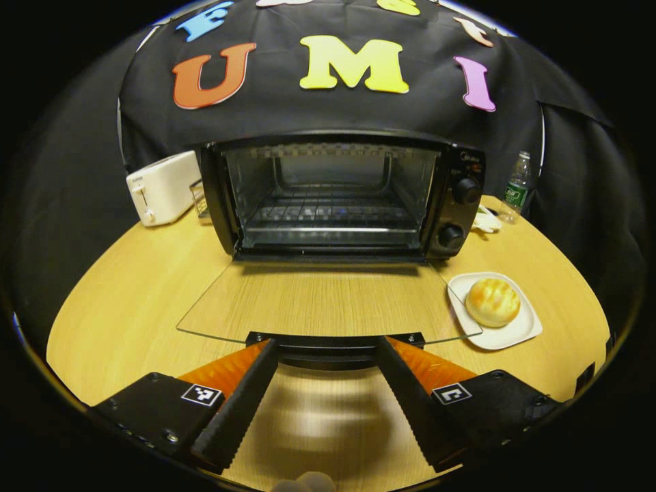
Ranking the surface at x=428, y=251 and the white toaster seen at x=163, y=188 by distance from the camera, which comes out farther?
The white toaster seen at x=163, y=188
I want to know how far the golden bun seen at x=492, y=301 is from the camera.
7.0in
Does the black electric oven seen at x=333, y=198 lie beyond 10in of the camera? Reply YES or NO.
YES
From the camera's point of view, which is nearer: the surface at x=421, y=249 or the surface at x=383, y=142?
The surface at x=383, y=142
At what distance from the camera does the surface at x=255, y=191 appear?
11.7in
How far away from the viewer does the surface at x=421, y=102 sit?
18.3in
